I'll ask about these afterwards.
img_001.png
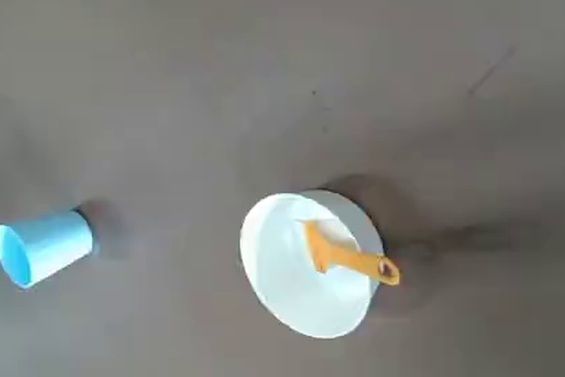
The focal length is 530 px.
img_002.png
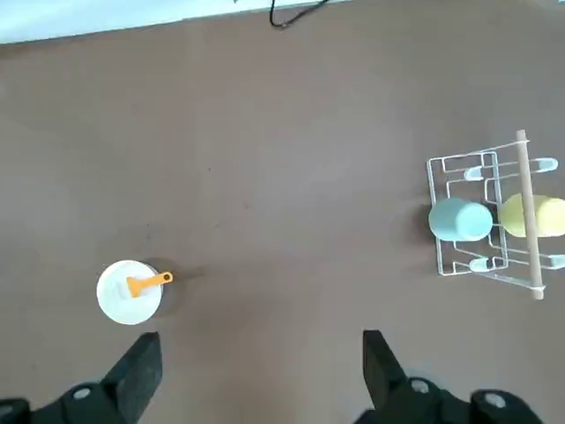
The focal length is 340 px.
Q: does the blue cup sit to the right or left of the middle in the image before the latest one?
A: left
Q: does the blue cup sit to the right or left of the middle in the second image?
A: right
